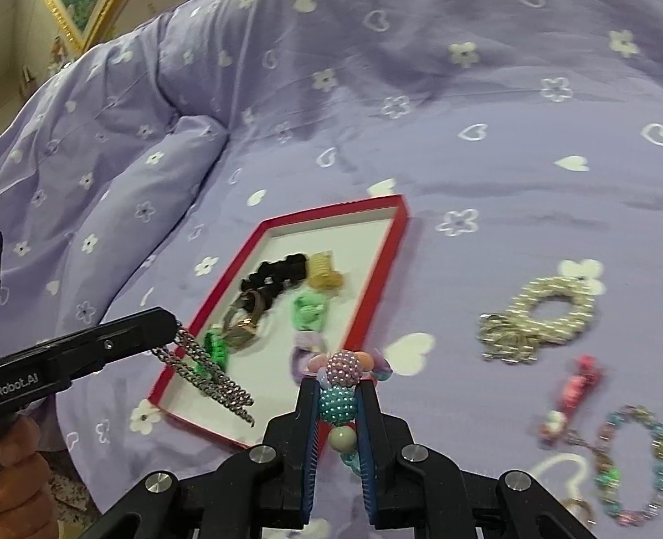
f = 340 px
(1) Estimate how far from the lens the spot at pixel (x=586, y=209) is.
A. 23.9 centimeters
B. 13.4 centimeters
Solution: A.
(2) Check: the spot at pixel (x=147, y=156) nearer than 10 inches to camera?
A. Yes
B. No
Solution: B.
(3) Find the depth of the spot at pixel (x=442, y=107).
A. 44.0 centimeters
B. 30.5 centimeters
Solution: A.
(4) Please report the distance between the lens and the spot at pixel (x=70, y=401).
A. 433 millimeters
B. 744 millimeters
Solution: A.
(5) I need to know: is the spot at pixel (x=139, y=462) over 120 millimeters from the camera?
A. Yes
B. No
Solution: A.
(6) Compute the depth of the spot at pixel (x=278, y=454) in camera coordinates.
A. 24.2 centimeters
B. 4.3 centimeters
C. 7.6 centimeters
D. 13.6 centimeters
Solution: C.
